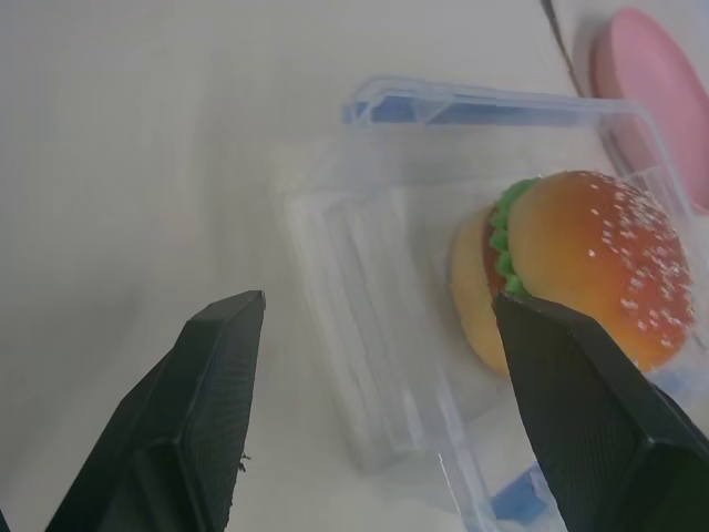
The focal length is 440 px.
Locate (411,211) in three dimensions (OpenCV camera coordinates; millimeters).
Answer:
(27, -27, 205)

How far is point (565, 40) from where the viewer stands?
31.8 centimetres

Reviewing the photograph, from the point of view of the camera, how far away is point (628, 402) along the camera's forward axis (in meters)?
0.061

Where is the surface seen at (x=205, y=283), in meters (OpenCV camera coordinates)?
(-0.052, 0.005, 0.152)

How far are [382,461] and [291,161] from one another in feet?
0.407

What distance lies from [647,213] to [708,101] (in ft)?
1.058

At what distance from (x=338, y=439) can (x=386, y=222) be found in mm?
93

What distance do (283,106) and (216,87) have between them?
0.028m

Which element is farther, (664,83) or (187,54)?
(664,83)

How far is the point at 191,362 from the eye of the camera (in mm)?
67

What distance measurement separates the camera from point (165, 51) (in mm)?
167

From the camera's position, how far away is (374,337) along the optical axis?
7.02 inches

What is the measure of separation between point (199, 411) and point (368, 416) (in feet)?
0.375

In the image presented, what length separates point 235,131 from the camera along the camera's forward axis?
0.172 metres

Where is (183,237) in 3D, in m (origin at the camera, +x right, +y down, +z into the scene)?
(-0.060, -0.011, 0.152)

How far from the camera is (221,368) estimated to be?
0.234 ft

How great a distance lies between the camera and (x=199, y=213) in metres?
0.157

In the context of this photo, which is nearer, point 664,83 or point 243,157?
point 243,157

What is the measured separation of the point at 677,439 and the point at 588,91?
1.069 ft

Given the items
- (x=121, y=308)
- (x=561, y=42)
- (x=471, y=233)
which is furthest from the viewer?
(x=561, y=42)

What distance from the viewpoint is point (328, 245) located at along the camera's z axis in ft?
0.586

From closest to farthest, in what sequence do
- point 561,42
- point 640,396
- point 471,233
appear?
point 640,396
point 471,233
point 561,42

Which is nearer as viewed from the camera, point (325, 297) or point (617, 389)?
point (617, 389)
